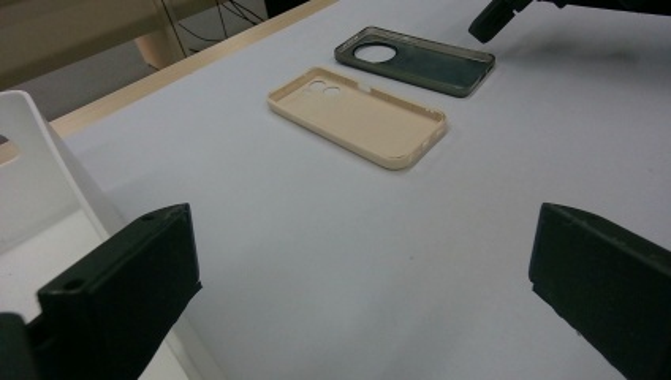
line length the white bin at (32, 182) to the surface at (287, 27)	371 mm
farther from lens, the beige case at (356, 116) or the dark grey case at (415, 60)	the dark grey case
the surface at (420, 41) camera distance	413 mm
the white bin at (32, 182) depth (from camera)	243 mm
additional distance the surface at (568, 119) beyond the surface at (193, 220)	43 mm
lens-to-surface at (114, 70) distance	2023 mm
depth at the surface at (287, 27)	494 mm
